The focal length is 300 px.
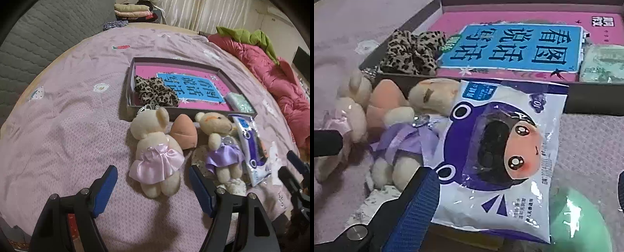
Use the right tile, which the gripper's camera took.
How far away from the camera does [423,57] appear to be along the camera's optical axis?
0.306 m

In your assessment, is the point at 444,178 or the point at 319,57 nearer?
the point at 444,178

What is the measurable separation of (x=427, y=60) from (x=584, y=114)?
0.169 metres

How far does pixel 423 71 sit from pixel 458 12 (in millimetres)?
200

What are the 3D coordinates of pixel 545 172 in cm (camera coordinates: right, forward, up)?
(4.2, 16.1, -2.7)

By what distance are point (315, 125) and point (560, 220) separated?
0.275 metres

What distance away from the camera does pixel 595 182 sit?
19.2 cm

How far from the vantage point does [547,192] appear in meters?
0.152

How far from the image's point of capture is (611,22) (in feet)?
1.157

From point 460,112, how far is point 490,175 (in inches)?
2.01

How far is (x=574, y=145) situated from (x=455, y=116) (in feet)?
0.312

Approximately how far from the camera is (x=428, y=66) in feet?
1.004

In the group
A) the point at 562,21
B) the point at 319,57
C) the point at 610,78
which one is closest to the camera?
the point at 610,78

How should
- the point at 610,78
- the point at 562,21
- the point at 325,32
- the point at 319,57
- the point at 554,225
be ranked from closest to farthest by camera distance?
the point at 554,225 → the point at 610,78 → the point at 562,21 → the point at 319,57 → the point at 325,32

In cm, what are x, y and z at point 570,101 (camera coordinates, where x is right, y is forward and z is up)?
(8.6, 24.1, 2.1)

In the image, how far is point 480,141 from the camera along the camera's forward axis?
0.176m

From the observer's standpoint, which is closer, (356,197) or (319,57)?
(356,197)

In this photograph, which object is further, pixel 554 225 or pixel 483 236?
pixel 483 236

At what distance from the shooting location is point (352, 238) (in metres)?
0.078

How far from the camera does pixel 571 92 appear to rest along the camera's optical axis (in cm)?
23.5

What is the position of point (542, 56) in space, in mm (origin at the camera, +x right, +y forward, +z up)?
(82, 322, 78)

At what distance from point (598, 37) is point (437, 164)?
0.882ft

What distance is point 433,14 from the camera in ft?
1.479
